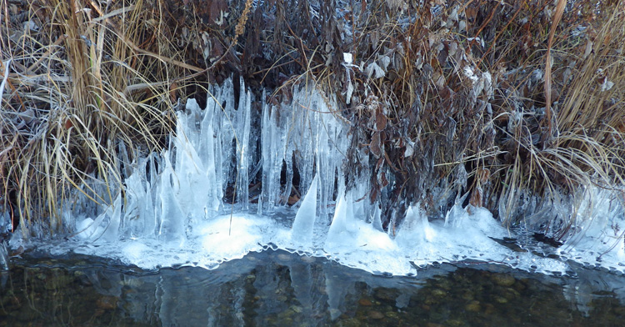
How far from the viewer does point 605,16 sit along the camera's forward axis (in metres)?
2.99

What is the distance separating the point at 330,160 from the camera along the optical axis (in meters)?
2.83

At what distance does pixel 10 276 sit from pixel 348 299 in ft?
5.01

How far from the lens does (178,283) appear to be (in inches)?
89.9

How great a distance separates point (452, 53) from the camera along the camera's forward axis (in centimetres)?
255

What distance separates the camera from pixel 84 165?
105 inches

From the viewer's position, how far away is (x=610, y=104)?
290 cm

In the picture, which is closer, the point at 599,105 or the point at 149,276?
the point at 149,276

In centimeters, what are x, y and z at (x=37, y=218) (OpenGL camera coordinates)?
(-141, -28, -254)

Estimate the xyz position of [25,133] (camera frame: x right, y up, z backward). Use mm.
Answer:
(-1448, 149, -2508)

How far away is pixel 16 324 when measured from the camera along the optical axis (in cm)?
192

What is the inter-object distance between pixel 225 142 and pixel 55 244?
1.04 meters

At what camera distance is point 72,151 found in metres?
2.66

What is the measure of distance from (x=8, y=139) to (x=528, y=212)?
2.92 meters

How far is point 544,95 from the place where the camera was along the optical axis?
301cm

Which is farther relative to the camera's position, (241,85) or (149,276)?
(241,85)

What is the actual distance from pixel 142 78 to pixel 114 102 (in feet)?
0.68

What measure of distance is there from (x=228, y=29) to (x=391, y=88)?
1.05 metres

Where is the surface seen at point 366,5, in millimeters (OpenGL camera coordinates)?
(278, 815, -2568)

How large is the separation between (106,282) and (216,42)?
4.44 ft

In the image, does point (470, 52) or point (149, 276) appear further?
point (470, 52)
